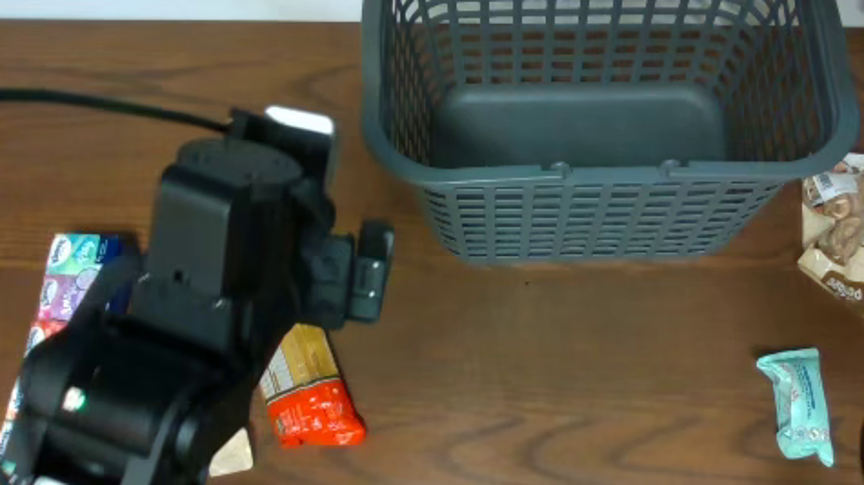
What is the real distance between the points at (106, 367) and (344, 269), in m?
0.18
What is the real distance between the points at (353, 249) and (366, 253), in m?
0.03
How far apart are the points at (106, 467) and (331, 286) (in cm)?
19.7
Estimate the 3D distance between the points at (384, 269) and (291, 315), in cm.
8.0
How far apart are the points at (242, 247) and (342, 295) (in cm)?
13.3
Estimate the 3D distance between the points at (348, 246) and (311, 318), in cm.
5.8
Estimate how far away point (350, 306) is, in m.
0.55
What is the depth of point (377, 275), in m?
0.54
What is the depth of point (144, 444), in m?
0.35
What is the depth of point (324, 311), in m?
0.53
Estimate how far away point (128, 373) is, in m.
0.35
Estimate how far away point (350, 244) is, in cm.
50.4
